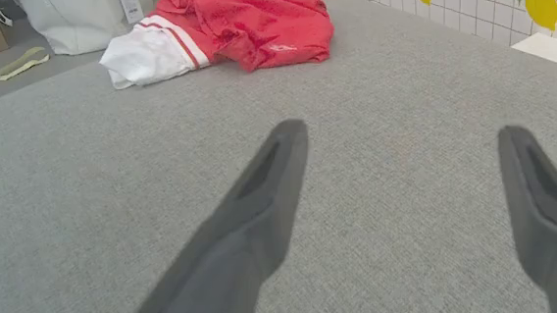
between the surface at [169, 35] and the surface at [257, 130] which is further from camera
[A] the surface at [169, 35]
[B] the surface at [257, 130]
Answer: A
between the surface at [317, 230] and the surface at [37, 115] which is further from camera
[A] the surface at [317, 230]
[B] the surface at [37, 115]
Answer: B
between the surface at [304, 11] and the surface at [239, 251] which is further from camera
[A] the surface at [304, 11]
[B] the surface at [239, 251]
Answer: A
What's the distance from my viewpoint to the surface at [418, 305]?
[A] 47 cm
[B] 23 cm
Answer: B
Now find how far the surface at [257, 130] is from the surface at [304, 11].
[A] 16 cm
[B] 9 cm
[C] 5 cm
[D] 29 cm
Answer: A
